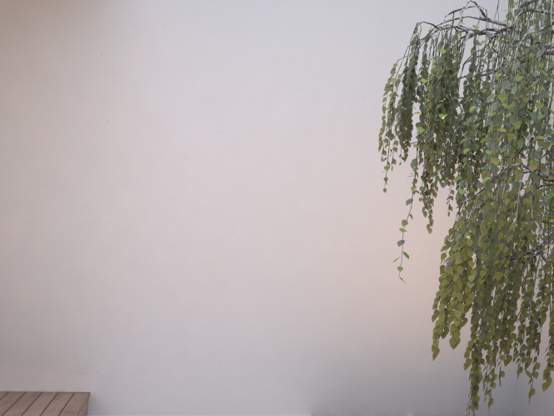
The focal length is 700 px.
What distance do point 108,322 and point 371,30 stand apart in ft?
7.94

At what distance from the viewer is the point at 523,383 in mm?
4644

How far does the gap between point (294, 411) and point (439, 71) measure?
2791 millimetres

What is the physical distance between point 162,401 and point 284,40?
7.69 feet

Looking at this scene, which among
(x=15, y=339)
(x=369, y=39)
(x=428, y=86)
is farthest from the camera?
(x=369, y=39)

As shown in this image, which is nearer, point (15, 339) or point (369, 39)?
point (15, 339)

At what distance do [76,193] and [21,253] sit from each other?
44 centimetres

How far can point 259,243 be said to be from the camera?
4598mm

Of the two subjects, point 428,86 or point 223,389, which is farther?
point 223,389

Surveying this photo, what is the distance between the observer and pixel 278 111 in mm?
4637

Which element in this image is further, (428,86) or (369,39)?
(369,39)

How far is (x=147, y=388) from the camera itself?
4.50m

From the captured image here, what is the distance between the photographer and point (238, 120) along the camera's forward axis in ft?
15.1

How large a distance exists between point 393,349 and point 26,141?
8.25ft

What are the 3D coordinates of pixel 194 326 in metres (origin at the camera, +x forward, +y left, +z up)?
(4.54, 0.48, -0.73)

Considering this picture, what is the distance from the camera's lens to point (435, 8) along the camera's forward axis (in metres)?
4.78

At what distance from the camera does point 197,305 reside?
14.9ft

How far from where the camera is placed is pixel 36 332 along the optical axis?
4.44 m

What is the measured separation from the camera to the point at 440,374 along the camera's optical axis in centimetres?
471

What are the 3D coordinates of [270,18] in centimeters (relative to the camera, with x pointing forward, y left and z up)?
(465, 4, 116)

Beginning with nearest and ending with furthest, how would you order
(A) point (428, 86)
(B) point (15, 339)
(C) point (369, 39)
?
(A) point (428, 86) → (B) point (15, 339) → (C) point (369, 39)

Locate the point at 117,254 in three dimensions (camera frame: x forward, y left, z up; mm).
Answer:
(4505, 908, -289)

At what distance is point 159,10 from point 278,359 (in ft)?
7.31
